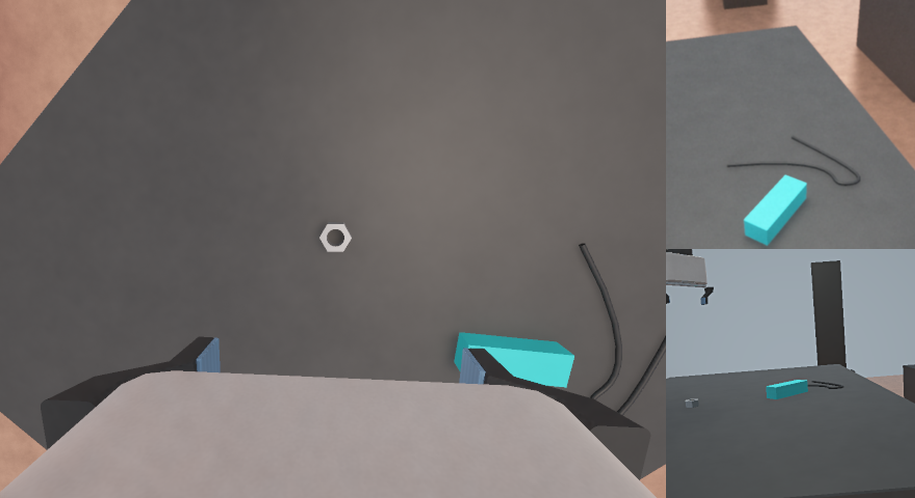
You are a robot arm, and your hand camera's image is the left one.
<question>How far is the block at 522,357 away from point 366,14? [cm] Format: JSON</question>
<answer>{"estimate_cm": 41.7}</answer>
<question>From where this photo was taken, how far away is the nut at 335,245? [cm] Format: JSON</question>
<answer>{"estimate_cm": 37.5}</answer>
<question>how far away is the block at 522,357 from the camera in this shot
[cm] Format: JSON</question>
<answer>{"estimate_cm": 37.5}</answer>
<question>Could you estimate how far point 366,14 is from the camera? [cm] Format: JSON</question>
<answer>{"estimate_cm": 34.0}</answer>
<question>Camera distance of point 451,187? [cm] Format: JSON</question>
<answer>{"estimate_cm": 37.1}</answer>
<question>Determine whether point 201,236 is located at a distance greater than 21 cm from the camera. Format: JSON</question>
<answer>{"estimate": true}</answer>
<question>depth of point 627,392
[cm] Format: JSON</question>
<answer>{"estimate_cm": 41.3}</answer>
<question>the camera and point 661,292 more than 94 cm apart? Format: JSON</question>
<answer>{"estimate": false}</answer>
